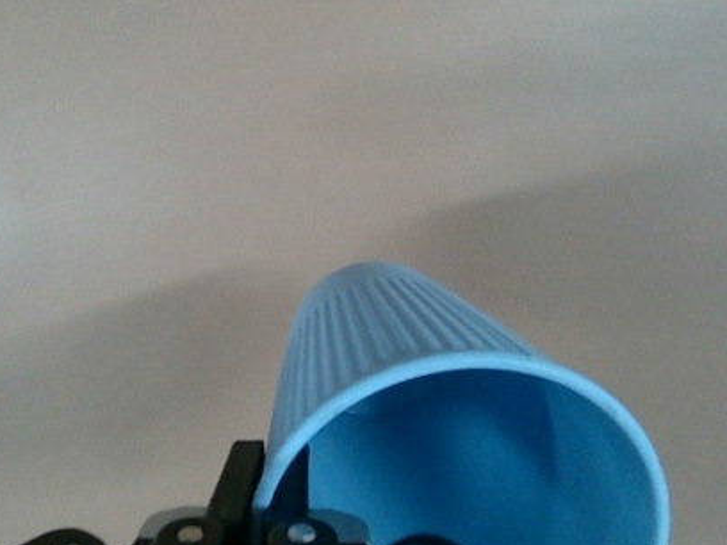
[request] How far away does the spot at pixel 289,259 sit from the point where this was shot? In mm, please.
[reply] Approximately 330 mm.
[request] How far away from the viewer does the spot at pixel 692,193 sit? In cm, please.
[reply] It's 34.8 cm away.
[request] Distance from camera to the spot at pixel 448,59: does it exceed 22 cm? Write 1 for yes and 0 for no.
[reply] 1
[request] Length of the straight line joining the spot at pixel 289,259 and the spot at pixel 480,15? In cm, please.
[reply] About 14.4 cm apart.
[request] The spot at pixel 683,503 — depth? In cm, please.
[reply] Estimated at 38.1 cm.
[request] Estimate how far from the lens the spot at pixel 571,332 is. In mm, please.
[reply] It's roughly 355 mm from the lens.
